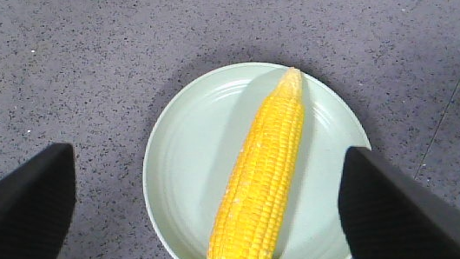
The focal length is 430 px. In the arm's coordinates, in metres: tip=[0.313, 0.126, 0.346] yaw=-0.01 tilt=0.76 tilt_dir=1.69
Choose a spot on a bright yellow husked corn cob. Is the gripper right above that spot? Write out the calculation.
Bright yellow husked corn cob: pixel (249, 216)
Where the gripper would land: (239, 217)
Offset right in the image: about 0.008 m
Offset up in the image: about 0.001 m
Image right, in the arm's axes = (cos(yaw), sin(yaw)) = (cos(-0.01), sin(-0.01)) = (1.000, -0.010)
Image up, in the arm's axes = (-sin(yaw), cos(yaw)) = (0.010, 1.000)
Move = offset right * image right + offset up * image up = 0.008 * (1.000, -0.010) + 0.001 * (0.010, 1.000) = (0.008, 0.001) m
Target = tip + move = (0.313, 0.126) + (0.008, 0.001) = (0.321, 0.127) m
Length of the move = sqrt(0.008^2 + 0.001^2) = 0.008 m
Lined up (within 0.02 m)? 0.008 < 0.02, so yes
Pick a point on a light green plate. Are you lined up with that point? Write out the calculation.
Light green plate: pixel (199, 134)
Where the gripper would land: (239, 217)
Offset right in the image: about -0.038 m
Offset up in the image: about 0.076 m
Image right, in the arm's axes = (cos(yaw), sin(yaw)) = (cos(-0.01), sin(-0.01)) = (1.000, -0.010)
Image up, in the arm's axes = (-sin(yaw), cos(yaw)) = (0.010, 1.000)
Move = offset right * image right + offset up * image up = -0.038 * (1.000, -0.010) + 0.076 * (0.010, 1.000) = (-0.037, 0.076) m
Target = tip + move = (0.313, 0.126) + (-0.037, 0.076) = (0.276, 0.202) m
Length of the move = sqrt((-0.037)^2 + 0.076^2) = 0.085 m
Lined up (within 0.02 m)? 0.085 >= 0.02, so no
